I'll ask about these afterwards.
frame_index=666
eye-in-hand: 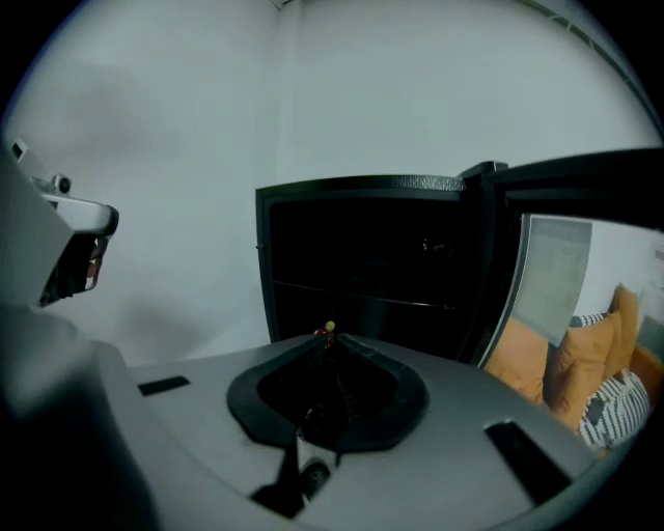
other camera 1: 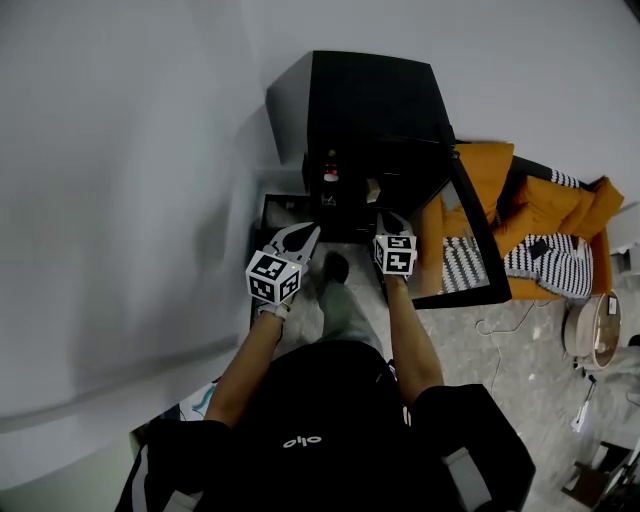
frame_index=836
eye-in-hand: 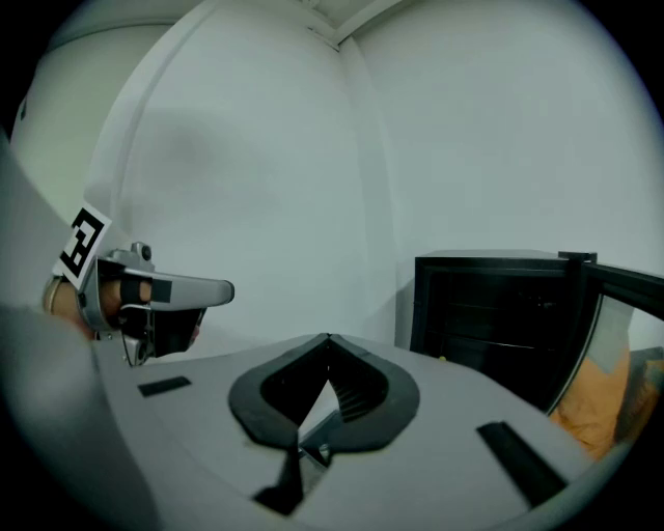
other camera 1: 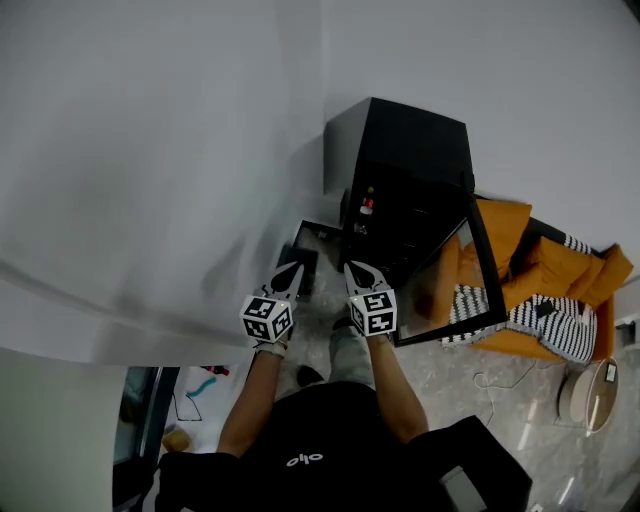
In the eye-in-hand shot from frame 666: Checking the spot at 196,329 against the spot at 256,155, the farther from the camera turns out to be the spot at 256,155.
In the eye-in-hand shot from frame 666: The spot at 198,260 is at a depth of 44.7 centimetres.
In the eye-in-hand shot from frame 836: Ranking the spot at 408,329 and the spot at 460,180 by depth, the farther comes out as the spot at 408,329.
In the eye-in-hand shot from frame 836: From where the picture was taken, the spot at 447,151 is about 48.3 centimetres away.
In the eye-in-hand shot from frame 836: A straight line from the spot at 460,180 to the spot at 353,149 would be 53.5 centimetres long.
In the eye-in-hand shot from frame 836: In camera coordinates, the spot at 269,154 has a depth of 44.1 centimetres.
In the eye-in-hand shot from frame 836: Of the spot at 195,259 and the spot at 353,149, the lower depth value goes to the spot at 195,259.
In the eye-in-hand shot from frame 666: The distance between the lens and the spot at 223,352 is 52.9 centimetres.
